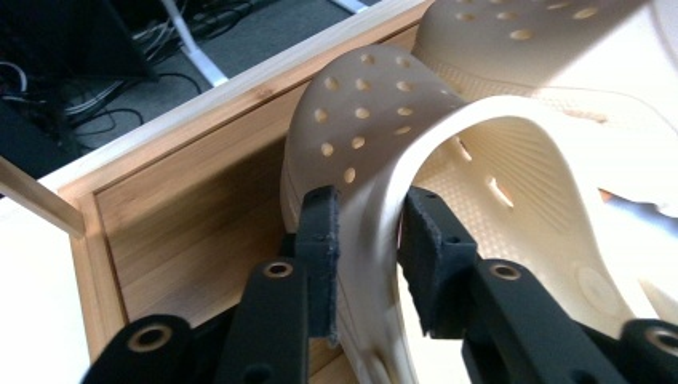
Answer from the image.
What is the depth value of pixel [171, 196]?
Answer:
Somewhere near 23.5 centimeters.
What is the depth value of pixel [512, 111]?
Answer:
Somewhere near 9.9 centimeters.
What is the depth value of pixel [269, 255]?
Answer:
Somewhere near 20.0 centimeters.
